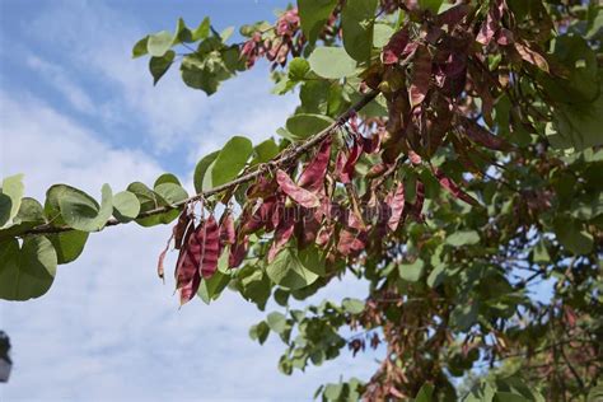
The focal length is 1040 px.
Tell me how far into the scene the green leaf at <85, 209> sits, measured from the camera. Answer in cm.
~142.6 centimetres.
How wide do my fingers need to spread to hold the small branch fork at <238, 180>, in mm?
~11 millimetres.
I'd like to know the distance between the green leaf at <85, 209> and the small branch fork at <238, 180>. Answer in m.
~0.220 metres.
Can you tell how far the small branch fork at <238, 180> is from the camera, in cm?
~149.5 centimetres.
